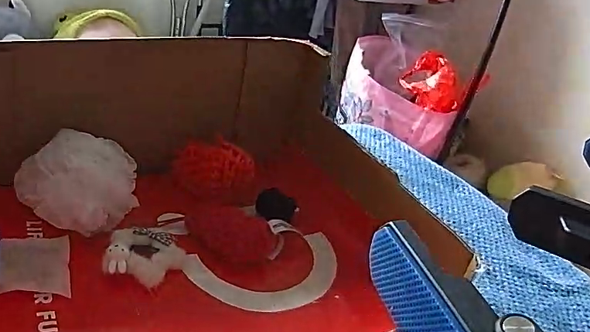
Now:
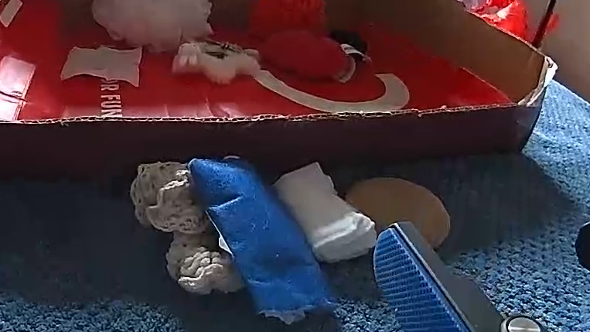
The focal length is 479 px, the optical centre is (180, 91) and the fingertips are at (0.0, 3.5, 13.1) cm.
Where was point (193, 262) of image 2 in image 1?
out of view
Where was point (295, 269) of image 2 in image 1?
out of view
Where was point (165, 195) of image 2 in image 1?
out of view
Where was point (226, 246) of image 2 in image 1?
out of view
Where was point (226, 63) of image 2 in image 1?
[156, 265]
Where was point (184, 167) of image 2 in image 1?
out of view
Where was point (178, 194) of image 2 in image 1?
out of view
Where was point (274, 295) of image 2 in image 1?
out of view
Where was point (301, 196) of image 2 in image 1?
out of view
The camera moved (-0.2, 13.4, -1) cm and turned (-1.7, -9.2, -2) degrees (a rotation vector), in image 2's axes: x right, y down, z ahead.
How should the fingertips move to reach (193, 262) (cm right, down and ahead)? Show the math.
Match in image 1: out of view, so can't triangulate
Depth by eye ≈ 16.7 cm
Right of the camera ≈ 0.5 cm
Down from the camera ≈ 6.3 cm
From the fingertips = (right, down, depth) − fingertips = (0.5, 6.3, 16.7) − (0.0, 3.5, 13.1) = (0.5, 2.8, 3.6) cm
Between the fingers? no
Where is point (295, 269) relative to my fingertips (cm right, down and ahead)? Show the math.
Match in image 1: out of view, so can't triangulate
Depth by eye ≈ 16.1 cm
Right of the camera ≈ 4.2 cm
Down from the camera ≈ 6.4 cm
From the fingertips = (right, down, depth) − fingertips = (4.2, 6.4, 16.1) − (0.0, 3.5, 13.1) = (4.2, 2.9, 3.0) cm
Between the fingers? no
